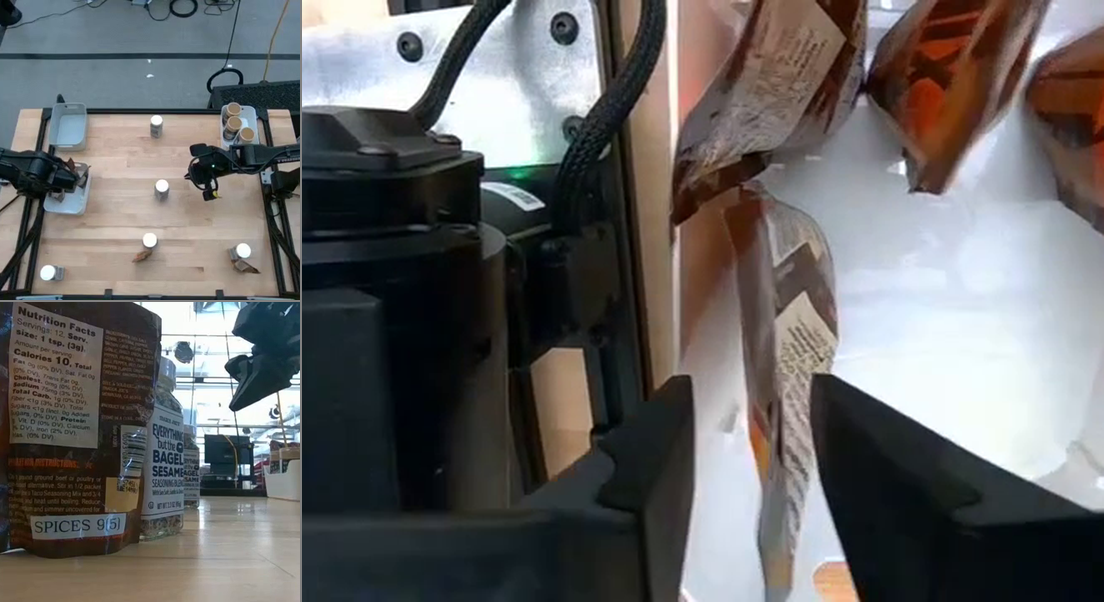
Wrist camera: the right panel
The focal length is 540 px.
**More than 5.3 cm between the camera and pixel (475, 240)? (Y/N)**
Y

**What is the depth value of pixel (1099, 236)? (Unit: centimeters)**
Around 17.3 cm

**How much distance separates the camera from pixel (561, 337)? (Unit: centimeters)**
Around 14.9 cm

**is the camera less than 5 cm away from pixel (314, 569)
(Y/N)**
Y

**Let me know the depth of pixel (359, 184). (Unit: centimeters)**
Around 6.9 cm

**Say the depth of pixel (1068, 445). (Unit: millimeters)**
Around 195 mm

